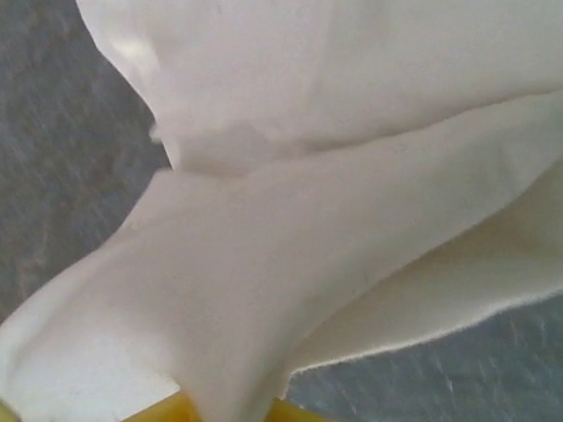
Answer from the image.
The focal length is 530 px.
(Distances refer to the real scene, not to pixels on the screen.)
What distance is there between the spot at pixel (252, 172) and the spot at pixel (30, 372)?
~0.134 m

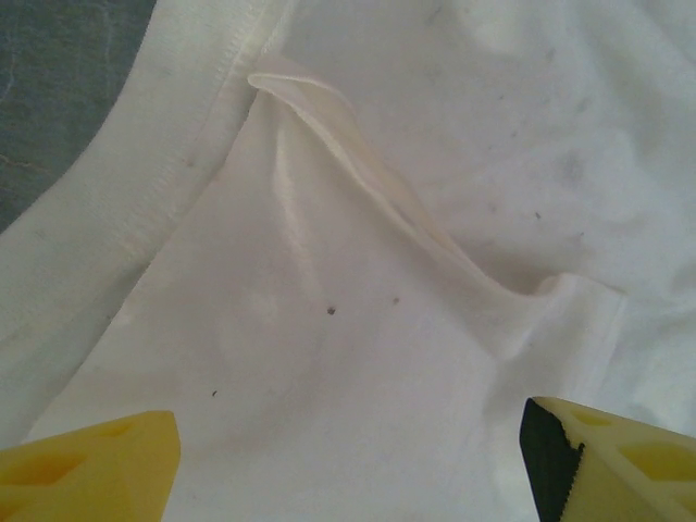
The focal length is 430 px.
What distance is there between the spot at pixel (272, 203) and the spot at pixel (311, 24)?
~0.052 m

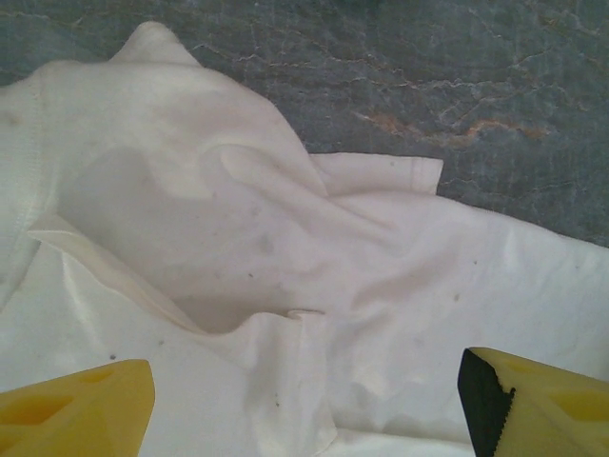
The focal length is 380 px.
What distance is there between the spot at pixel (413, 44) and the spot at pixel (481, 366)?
~0.225 m

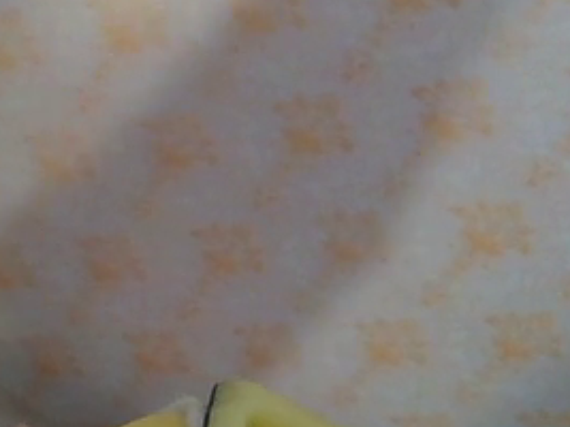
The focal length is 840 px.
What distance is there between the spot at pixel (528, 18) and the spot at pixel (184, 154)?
~0.244 m

